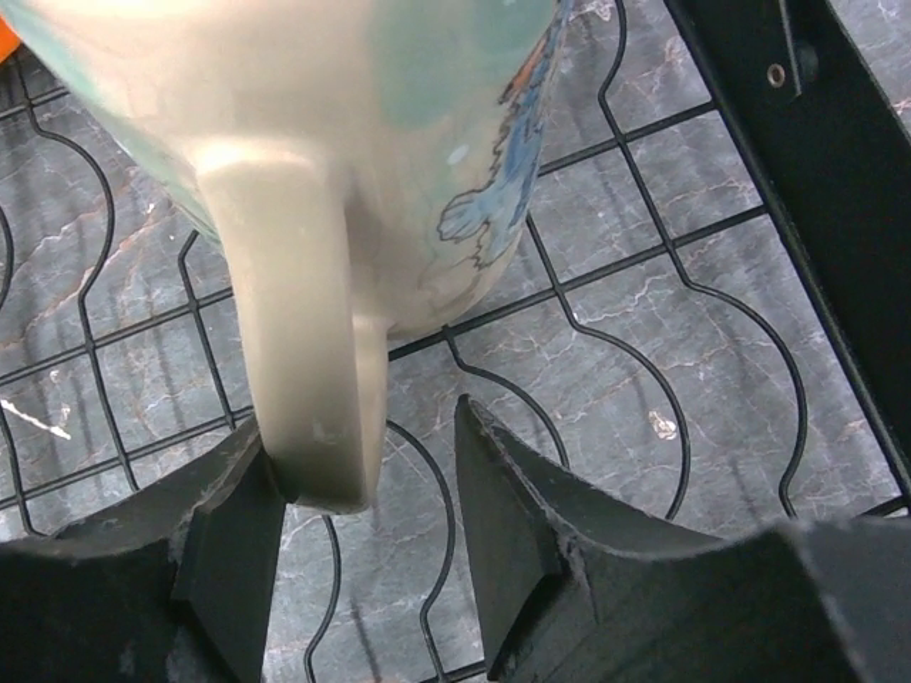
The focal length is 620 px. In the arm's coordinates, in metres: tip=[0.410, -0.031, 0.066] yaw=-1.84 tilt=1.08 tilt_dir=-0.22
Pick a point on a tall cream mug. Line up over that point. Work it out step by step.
Tall cream mug: pixel (329, 120)
Going straight down, the gripper lands at: (371, 412)
Error right in the picture ~ 0.002 m
Error up in the picture ~ 0.029 m
Picture right, in the arm's axes = (cos(yaw), sin(yaw)) = (cos(-1.84), sin(-1.84)) = (-0.266, -0.964)
Picture up, in the arm's axes = (-sin(yaw), cos(yaw)) = (0.964, -0.266)
Move = error right * picture right + error up * picture up = 0.002 * (-0.266, -0.964) + 0.029 * (0.964, -0.266) = (0.027, -0.010) m
Target = tip + move = (0.410, -0.031) + (0.027, -0.010) = (0.437, -0.041) m
Distance to move = sqrt(0.027**2 + (-0.010)**2) = 0.029 m
Lined up before the move (within 0.02 m)? 0.029 >= 0.02, so no
